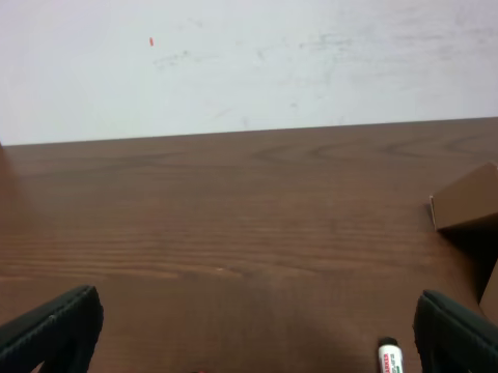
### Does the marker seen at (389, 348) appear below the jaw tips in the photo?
yes

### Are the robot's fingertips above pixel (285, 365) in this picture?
yes

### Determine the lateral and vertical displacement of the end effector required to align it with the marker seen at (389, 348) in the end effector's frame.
97 millimetres to the right, 137 millimetres down

